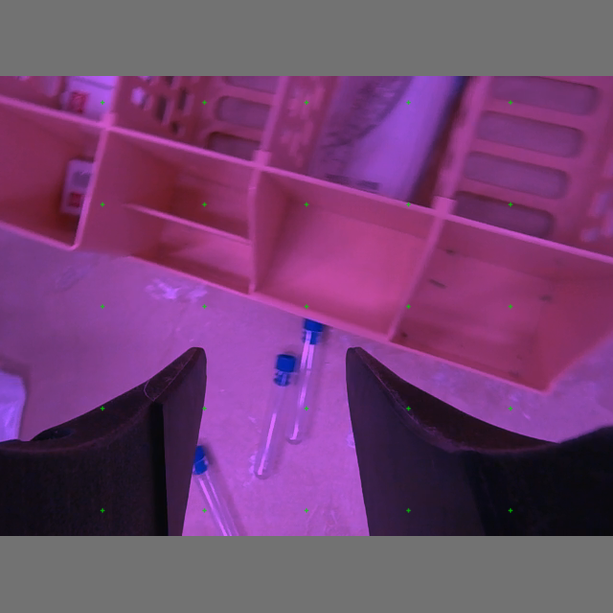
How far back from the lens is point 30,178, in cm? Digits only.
25.2
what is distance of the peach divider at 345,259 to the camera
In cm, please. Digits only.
23.9
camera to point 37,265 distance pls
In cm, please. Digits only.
30.0
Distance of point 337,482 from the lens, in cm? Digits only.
27.2
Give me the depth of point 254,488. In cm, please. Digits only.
28.0
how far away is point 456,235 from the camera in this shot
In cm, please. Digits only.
20.1
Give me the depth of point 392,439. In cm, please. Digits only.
9.0
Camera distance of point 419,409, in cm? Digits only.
9.0
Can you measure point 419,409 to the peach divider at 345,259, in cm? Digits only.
15.7
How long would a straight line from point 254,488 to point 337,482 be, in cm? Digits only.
5.8
